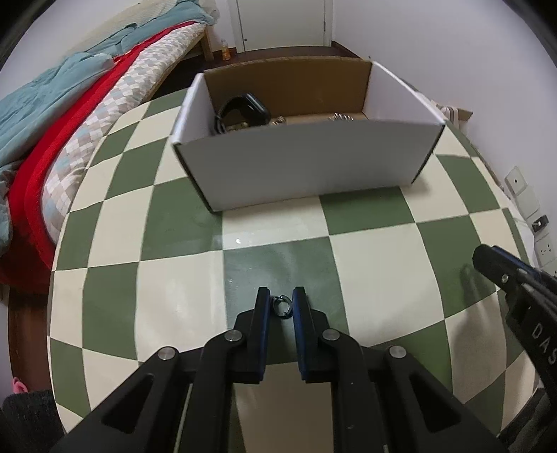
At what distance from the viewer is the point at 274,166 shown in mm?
134

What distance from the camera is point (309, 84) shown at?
0.188 m

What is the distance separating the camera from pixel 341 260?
141 millimetres

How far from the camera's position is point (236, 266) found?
14.4 centimetres

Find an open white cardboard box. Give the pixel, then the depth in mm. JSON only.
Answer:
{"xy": [306, 169], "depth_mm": 139}

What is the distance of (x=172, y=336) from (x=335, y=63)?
273 millimetres

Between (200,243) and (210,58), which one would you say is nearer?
(200,243)

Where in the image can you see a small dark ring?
[281,307]

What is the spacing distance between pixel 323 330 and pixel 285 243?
0.259 feet

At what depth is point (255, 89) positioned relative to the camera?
18.8 centimetres

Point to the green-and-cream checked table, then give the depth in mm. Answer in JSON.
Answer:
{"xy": [366, 264], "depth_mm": 139}

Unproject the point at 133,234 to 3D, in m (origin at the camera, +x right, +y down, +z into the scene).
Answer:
(-0.129, 0.006, 0.163)

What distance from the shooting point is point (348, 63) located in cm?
16.7

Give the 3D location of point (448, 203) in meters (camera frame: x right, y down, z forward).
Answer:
(0.160, -0.023, 0.158)

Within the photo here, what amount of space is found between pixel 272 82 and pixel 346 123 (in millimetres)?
122

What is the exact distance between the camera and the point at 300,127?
109 millimetres

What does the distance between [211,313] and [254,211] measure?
8.1 cm

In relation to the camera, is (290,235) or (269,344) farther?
(290,235)

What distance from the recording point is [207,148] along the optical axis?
0.113 m

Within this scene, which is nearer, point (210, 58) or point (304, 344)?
point (304, 344)
